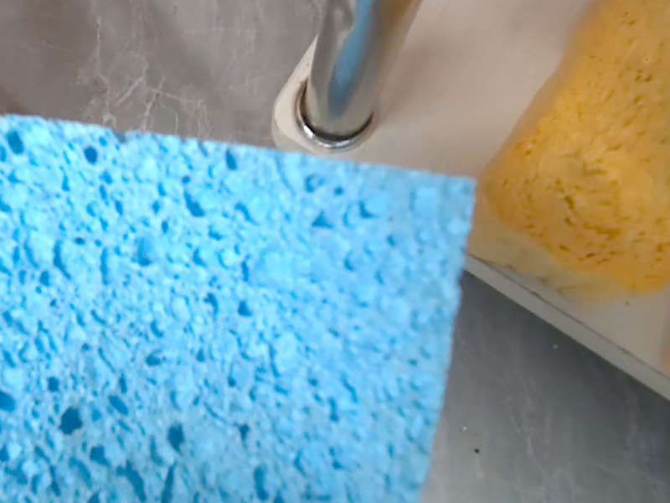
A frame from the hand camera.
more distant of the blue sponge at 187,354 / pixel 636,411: pixel 636,411
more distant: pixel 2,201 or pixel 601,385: pixel 601,385
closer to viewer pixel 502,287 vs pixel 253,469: pixel 253,469
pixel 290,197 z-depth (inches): 3.2
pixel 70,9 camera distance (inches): 11.1
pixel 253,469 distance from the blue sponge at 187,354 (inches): 0.7
